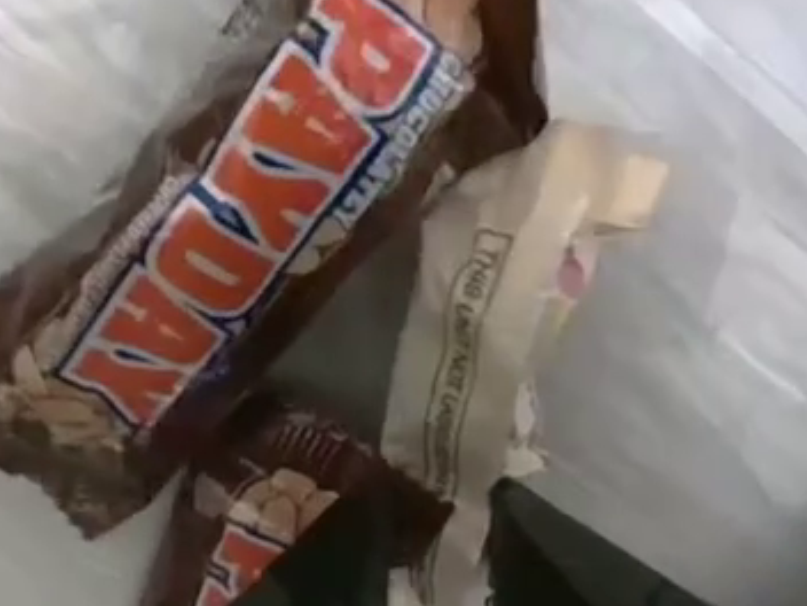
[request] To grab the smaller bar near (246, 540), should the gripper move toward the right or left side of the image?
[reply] left
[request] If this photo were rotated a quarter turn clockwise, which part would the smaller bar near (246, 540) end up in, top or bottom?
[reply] top
